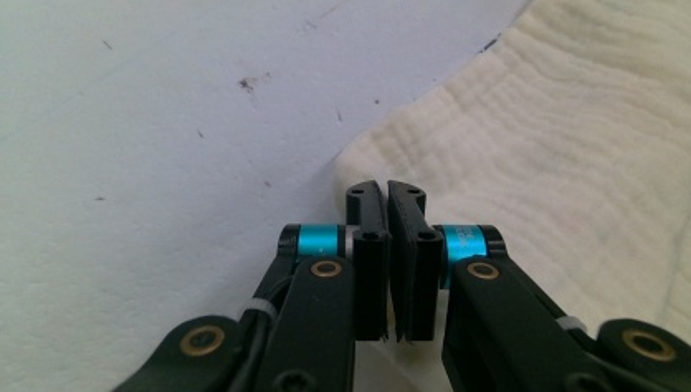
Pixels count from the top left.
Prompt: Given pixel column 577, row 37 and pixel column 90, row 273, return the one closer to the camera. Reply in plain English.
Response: Pixel column 90, row 273, it seems.

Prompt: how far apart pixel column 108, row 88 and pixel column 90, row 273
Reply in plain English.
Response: Just about 7.1cm.

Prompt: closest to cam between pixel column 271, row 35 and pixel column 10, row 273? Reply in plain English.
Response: Pixel column 10, row 273 is closer to the camera.

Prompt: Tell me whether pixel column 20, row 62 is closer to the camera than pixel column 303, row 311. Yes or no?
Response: no

